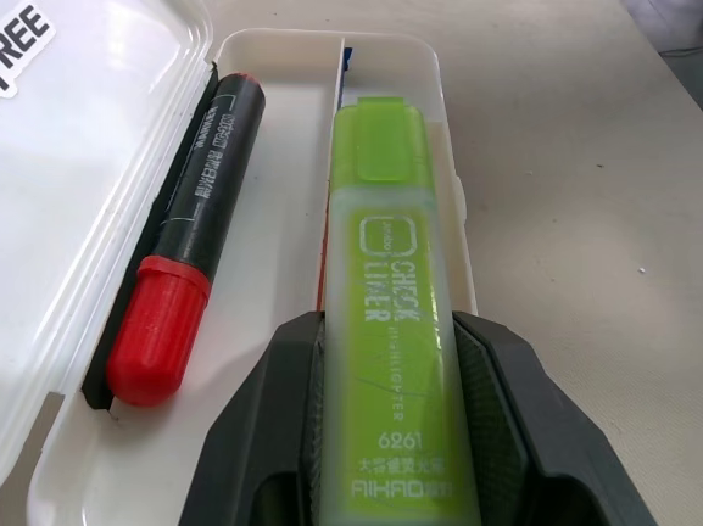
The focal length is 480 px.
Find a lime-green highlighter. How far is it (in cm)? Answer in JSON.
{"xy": [384, 242], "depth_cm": 9.9}
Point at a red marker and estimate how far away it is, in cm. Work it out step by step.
Location: (190, 242)
Opposite edges: (162, 230), (220, 250)
Apparent size = √((220 − 162)² + (250 − 230)²) = 61 px
Real size ≈ 1.5 cm
Depth = focal length × real size / apparent size = 480 × 1.5 / 61 = 11.8 cm
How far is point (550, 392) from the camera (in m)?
0.067
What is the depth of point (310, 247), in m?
0.137
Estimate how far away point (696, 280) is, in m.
0.136
